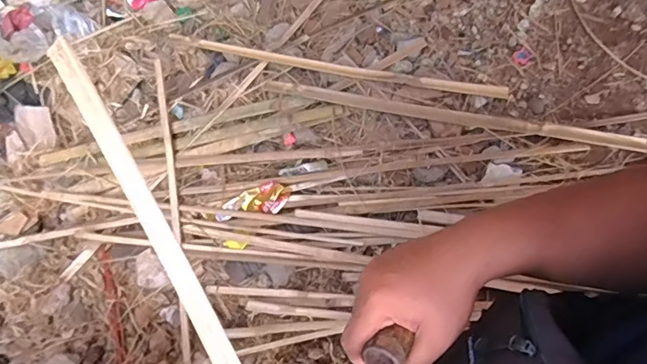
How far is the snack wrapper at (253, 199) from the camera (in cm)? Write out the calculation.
Opposite edges: (223, 205), (290, 195)
Real size ≈ 12.5 cm
Size in the image = √((290 - 223)² + (205 - 195)²) = 68 px
Focal length ≈ 480 px
Depth = focal length · real size / size in the image = 480 · 12.5 / 68 = 88.2 cm
